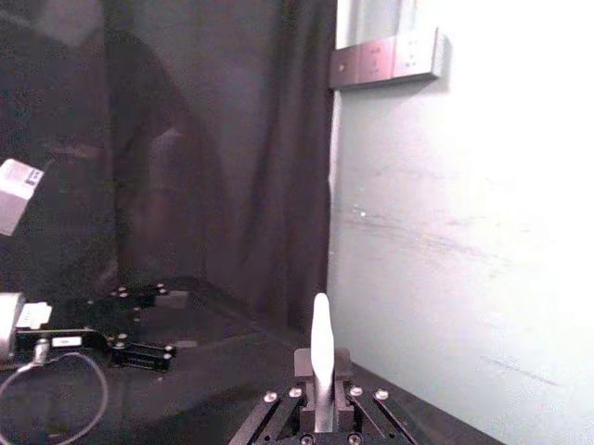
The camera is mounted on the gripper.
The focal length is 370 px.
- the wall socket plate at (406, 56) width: 9.3 cm
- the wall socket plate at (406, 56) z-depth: 73.5 cm
